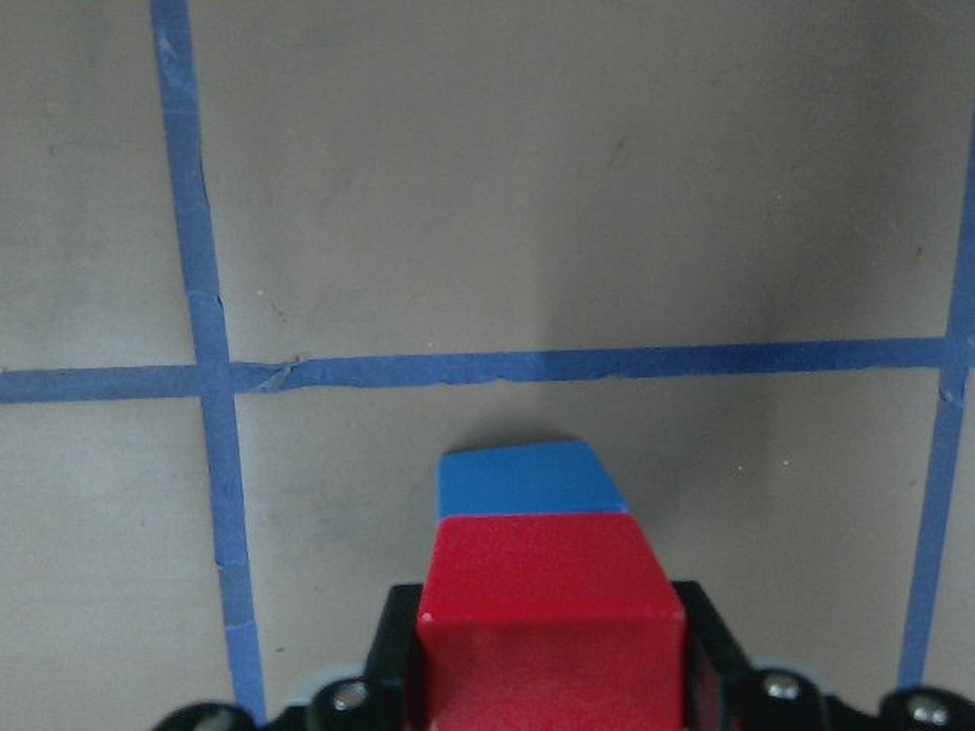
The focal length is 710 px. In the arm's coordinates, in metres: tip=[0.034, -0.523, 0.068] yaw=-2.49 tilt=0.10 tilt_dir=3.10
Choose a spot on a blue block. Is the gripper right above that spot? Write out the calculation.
Blue block: pixel (553, 478)
Going straight down, the gripper lands at: (542, 620)
Error right in the image: about 0.009 m
Error up in the image: about 0.018 m
Image right, in the arm's axes = (cos(yaw), sin(yaw)) = (cos(-2.49), sin(-2.49)) = (-0.795, -0.606)
Image up, in the arm's axes = (-sin(yaw), cos(yaw)) = (0.606, -0.795)
Move = error right * image right + error up * image up = 0.009 * (-0.795, -0.606) + 0.018 * (0.606, -0.795) = (0.004, -0.020) m
New position = tip + move = (0.034, -0.523) + (0.004, -0.020) = (0.038, -0.543) m
Distance to move = sqrt(0.004^2 + (-0.020)^2) = 0.02040 m
Lined up (within 0.02 m)? 0.02040 >= 0.02, so no
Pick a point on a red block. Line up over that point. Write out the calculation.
Red block: pixel (550, 623)
Going straight down, the gripper lands at: (542, 620)
Error right in the image: about -0.002 m
Error up in the image: about 0.013 m
Image right, in the arm's axes = (cos(yaw), sin(yaw)) = (cos(-2.49), sin(-2.49)) = (-0.795, -0.606)
Image up, in the arm's axes = (-sin(yaw), cos(yaw)) = (0.606, -0.795)
Move = error right * image right + error up * image up = -0.002 * (-0.795, -0.606) + 0.013 * (0.606, -0.795) = (0.009, -0.009) m
New position = tip + move = (0.034, -0.523) + (0.009, -0.009) = (0.043, -0.532) m
Distance to move = sqrt(0.009^2 + (-0.009)^2) = 0.013 m
Already lined up (within 0.02 m)? 0.013 < 0.02, so yes
